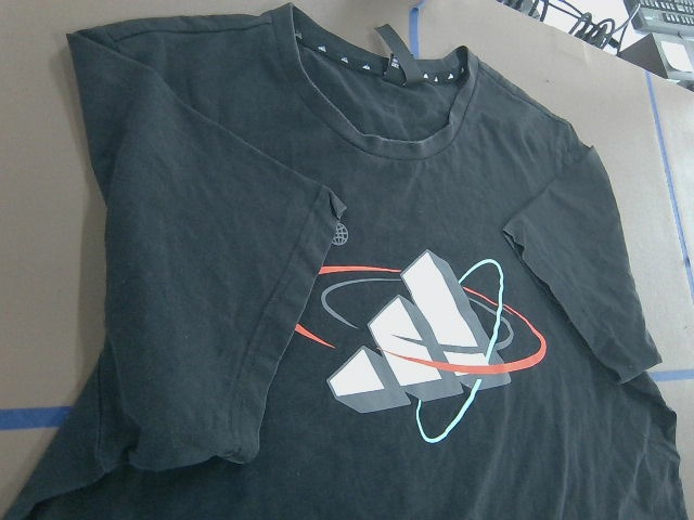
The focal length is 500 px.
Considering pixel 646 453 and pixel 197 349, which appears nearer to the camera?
pixel 197 349

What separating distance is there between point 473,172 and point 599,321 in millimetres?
182

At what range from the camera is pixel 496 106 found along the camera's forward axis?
49.7cm

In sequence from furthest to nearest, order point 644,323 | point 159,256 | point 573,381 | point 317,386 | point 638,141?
1. point 638,141
2. point 644,323
3. point 573,381
4. point 317,386
5. point 159,256

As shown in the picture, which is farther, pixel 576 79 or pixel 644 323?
pixel 576 79

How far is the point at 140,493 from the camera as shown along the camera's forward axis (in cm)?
26.7

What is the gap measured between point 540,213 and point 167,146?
34.5 centimetres

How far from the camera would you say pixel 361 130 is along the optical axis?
406mm

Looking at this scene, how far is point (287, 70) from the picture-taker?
37.5cm

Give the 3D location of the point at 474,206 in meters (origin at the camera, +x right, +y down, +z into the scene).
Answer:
(0.113, -0.050, 0.448)

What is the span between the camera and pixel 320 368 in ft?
1.104

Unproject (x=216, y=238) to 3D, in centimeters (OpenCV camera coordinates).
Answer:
(-8.4, -1.6, 32.4)

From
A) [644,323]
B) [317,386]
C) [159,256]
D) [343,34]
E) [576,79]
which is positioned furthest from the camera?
[576,79]

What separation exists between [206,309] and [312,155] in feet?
0.460

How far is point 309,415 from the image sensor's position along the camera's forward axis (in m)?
0.324

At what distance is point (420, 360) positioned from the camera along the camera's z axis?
1.243ft

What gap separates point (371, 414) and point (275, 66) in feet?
0.854

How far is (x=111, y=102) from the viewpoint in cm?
30.8

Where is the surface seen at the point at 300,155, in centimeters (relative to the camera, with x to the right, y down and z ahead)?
(-3.4, -7.9, 36.9)

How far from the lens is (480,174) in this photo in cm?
46.3

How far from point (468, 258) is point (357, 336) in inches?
5.24

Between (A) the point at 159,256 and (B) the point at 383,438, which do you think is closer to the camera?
(A) the point at 159,256

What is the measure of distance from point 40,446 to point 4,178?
0.472ft
